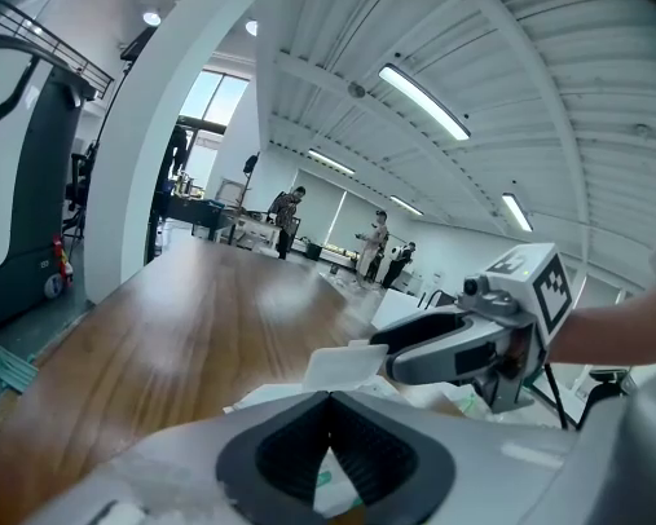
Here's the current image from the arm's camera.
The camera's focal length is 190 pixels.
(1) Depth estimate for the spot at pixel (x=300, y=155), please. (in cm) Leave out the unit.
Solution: 528.1
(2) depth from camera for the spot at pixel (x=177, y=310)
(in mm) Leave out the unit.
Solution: 267
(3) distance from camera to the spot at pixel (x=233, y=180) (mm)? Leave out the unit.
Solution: 5100
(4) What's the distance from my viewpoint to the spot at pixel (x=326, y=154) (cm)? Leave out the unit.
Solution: 454.2
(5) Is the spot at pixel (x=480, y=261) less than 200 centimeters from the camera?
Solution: no
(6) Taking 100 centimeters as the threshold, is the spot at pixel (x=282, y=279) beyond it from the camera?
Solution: no
